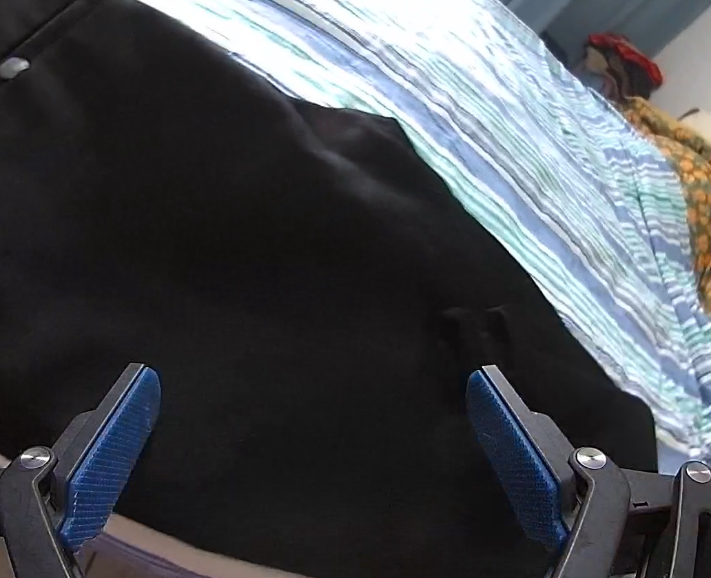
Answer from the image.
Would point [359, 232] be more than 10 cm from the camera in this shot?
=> yes
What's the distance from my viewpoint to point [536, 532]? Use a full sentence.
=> Along the camera's viewing axis, point [536, 532] is 7.1 cm out.
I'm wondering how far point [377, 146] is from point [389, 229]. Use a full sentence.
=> The distance from point [389, 229] to point [377, 146] is 5.6 cm.
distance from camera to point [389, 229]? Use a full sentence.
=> Point [389, 229] has a depth from the camera of 23.4 cm.
